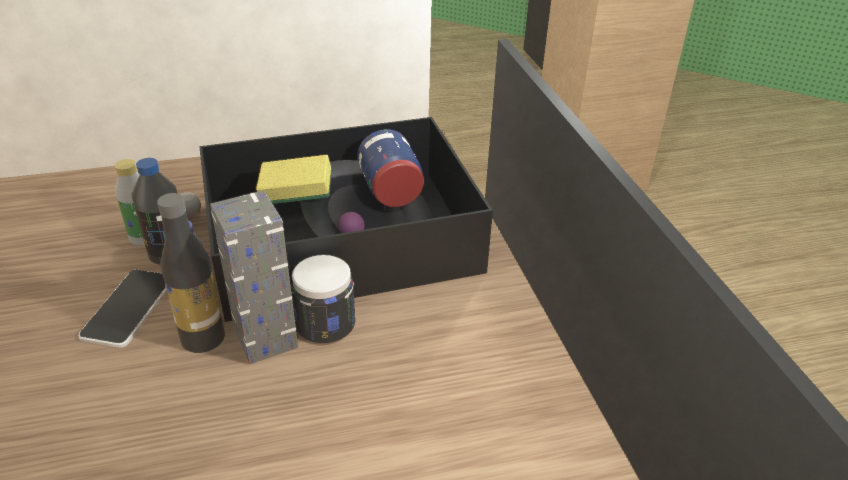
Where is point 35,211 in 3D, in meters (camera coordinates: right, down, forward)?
(-0.665, -0.049, 1.232)

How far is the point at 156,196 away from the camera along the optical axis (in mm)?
1056

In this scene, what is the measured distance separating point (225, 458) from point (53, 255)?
514mm

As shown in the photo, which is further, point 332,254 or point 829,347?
point 829,347

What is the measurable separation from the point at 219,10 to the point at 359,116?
1.207 ft

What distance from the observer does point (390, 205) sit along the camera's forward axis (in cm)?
115.1

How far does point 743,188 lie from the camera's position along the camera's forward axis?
107.46 inches

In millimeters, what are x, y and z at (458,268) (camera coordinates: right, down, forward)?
(53, 44, 1099)

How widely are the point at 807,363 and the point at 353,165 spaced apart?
4.960ft

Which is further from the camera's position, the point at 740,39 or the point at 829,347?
the point at 740,39

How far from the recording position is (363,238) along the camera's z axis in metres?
1.010

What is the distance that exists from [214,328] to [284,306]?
4.40 inches

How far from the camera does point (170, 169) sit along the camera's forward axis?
4.417 feet

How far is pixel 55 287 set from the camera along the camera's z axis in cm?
107.9

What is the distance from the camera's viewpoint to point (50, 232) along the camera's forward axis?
3.891 feet

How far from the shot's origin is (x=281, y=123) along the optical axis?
155.8cm

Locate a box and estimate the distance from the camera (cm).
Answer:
[256,274], 88.4 cm

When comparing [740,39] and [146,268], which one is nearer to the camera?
[146,268]
